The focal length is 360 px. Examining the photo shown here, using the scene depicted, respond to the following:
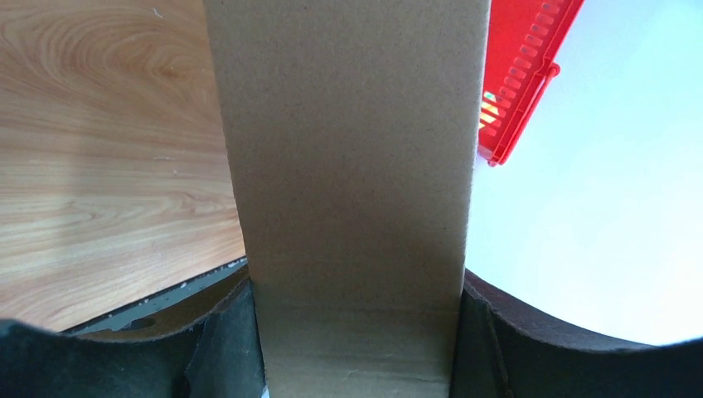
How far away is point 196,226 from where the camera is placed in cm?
30.4

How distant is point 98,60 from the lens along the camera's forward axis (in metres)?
0.167

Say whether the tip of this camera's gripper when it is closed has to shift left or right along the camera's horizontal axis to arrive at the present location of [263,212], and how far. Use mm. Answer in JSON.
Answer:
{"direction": "left", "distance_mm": 20}

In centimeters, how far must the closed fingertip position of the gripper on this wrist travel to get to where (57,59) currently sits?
14.9

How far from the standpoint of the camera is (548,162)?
2.630ft

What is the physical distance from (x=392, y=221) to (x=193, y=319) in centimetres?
4.5

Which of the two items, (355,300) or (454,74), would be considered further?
(355,300)

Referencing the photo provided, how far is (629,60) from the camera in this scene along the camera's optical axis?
2.440 ft

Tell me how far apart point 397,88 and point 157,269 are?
0.911 ft

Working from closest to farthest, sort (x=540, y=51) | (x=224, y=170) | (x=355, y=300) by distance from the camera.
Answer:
(x=355, y=300), (x=224, y=170), (x=540, y=51)

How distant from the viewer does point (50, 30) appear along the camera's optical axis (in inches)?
5.68

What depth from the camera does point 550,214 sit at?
81.1 cm

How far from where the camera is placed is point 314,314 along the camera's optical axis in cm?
9.3

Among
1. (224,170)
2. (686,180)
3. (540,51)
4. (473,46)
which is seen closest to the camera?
(473,46)

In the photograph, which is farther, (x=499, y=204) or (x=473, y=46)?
(x=499, y=204)

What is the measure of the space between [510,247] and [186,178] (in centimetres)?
76.4

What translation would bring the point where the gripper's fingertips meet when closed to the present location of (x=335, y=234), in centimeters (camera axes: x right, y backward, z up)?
(-0.4, 6.6, 1.0)

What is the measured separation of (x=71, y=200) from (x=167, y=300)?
0.502 ft

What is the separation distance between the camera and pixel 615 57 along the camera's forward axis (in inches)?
29.50

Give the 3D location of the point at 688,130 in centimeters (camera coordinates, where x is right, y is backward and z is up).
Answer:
(68.0, -72.8, 14.8)

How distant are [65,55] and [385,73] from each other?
161 millimetres

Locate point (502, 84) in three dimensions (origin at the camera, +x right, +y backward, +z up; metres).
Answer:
(0.217, -0.534, 0.176)

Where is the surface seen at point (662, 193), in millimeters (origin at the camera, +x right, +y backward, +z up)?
(648, -752, 19)

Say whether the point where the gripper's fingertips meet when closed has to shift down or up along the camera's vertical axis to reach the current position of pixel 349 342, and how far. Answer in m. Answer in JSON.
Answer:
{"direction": "down", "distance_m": 0.020}

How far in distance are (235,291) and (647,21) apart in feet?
3.213

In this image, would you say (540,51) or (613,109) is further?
(613,109)

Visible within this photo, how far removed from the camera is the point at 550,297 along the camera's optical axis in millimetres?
831
